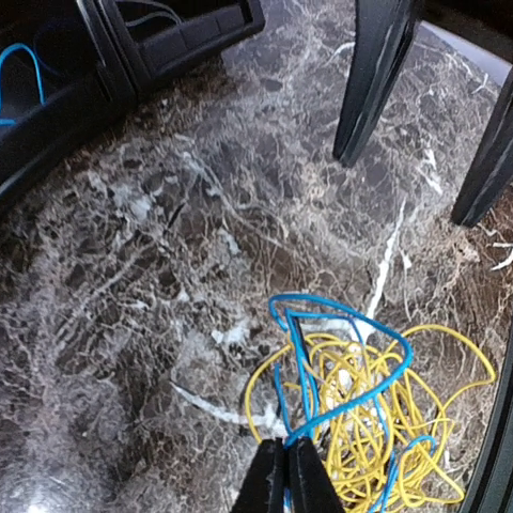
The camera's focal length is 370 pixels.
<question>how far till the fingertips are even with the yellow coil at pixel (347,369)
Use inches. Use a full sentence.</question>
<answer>The remaining forward travel before the fingers are even with the yellow coil at pixel (347,369) is 3.0 in.</answer>
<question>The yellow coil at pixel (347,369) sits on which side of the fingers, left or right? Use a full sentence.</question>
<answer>For alignment with the yellow coil at pixel (347,369), the direction of travel is right.</answer>
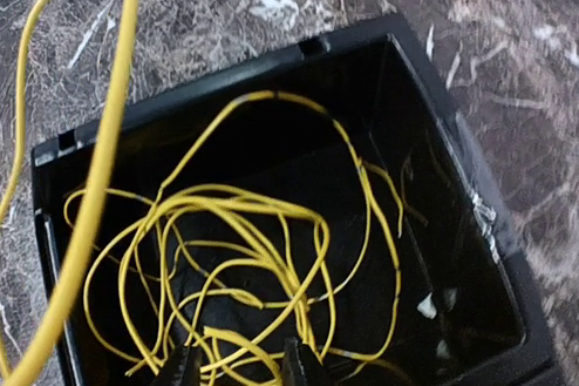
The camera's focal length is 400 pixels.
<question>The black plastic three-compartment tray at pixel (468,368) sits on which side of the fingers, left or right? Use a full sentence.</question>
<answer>For alignment with the black plastic three-compartment tray at pixel (468,368), the direction of travel is right.</answer>
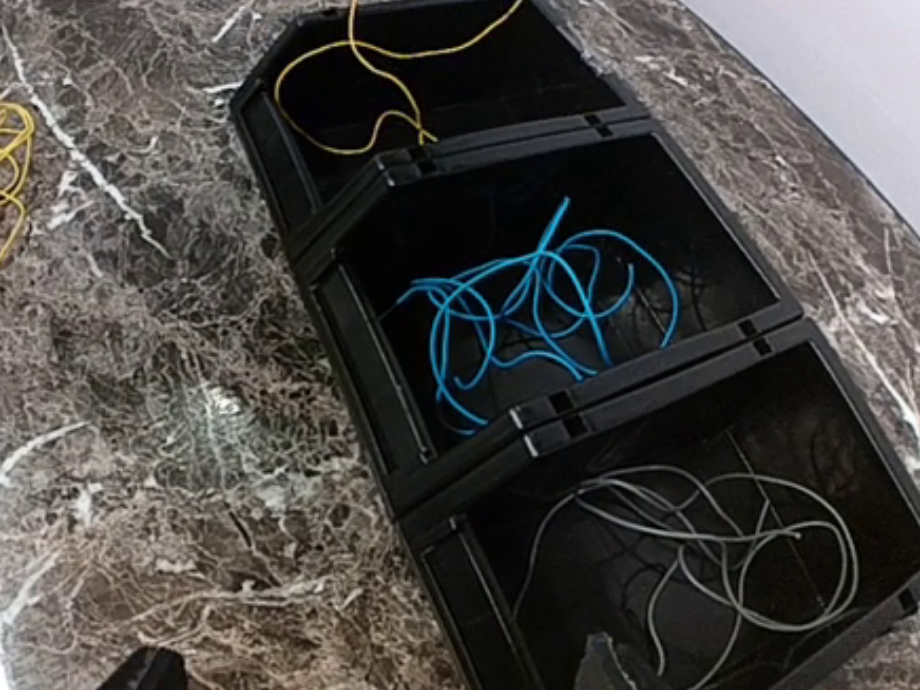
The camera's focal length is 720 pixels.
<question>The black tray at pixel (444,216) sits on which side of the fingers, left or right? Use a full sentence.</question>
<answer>For alignment with the black tray at pixel (444,216), the direction of travel is right.</answer>
